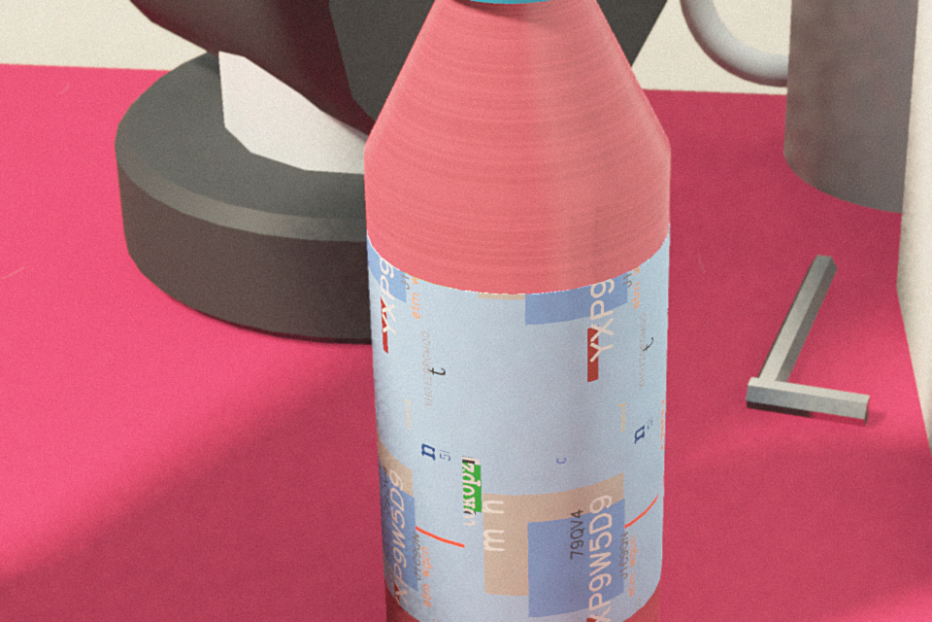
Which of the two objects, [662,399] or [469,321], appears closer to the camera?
[469,321]

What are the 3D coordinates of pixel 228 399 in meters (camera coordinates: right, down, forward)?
(-0.057, 0.021, 0.533)

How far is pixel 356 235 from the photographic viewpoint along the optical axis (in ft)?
1.763

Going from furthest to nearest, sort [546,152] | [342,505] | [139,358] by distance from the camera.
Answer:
[139,358], [342,505], [546,152]

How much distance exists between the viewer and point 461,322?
0.389 meters

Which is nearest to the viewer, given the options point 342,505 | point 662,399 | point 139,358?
point 662,399

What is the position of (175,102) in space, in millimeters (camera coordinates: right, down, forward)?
(-80, -57, 605)

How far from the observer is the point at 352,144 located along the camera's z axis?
1.831 ft

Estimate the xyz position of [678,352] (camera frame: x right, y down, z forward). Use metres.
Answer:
(0.053, 0.010, 0.548)

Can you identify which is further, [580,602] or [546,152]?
[580,602]

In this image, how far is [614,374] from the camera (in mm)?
398

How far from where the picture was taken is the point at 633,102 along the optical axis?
388mm

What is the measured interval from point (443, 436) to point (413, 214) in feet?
0.144

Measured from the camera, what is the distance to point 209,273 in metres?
0.556

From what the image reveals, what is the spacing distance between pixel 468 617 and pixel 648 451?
0.047m

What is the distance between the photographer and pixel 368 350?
0.553 m

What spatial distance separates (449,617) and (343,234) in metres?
0.142

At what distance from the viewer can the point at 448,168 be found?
1.244 feet

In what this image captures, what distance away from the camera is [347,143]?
0.558m

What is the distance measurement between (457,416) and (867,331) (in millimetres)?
187

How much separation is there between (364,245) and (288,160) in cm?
4.3

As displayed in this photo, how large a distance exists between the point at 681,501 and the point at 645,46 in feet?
1.684

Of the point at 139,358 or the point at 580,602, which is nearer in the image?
the point at 580,602
